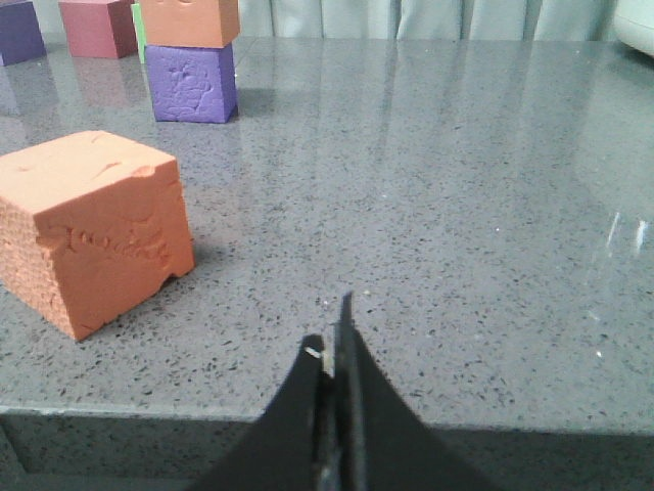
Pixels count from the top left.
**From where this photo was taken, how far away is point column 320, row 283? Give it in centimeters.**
about 23.8 cm

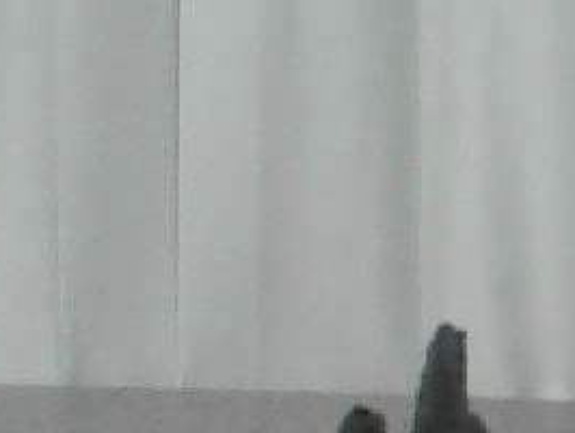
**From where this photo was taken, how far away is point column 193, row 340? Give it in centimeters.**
about 81.3 cm

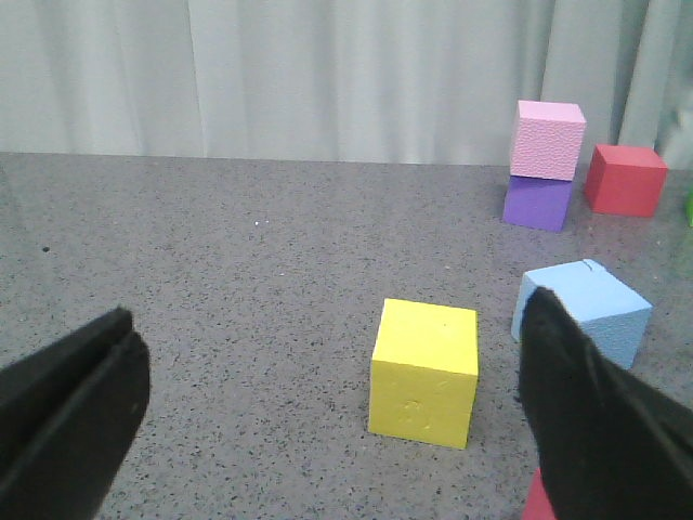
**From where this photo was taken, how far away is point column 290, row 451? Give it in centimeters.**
about 32.2 cm

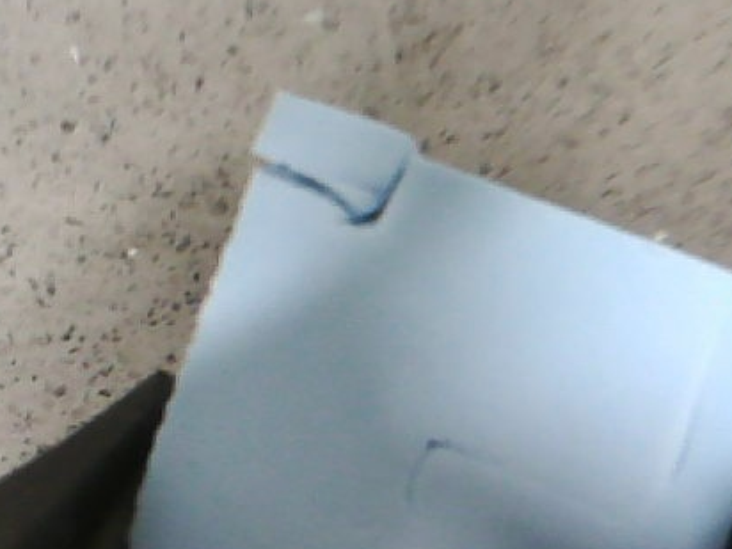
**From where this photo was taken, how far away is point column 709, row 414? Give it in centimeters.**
about 8.8 cm

